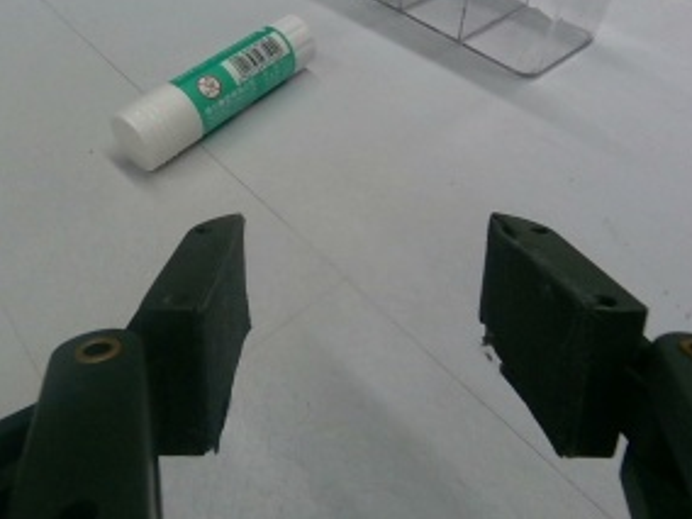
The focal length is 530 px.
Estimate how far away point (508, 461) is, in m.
0.14
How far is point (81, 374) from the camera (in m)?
0.06
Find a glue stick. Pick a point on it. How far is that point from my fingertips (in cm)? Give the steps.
Where the fingertips would meet: pixel (360, 256), depth ≈ 11.2 cm
Glue stick: pixel (183, 110), depth ≈ 20.4 cm
Ahead = object depth − fingertip depth = 20.4 − 11.2 = 9.2 cm
Right of the fingertips ≈ -6.1 cm
Down from the fingertips ≈ -5.1 cm
Straight-line distance = √(ahead² + right² + down²) = √(9.2² + (-6.1)² + (-5.1)²) = 12.2 cm
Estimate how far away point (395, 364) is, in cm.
15.8
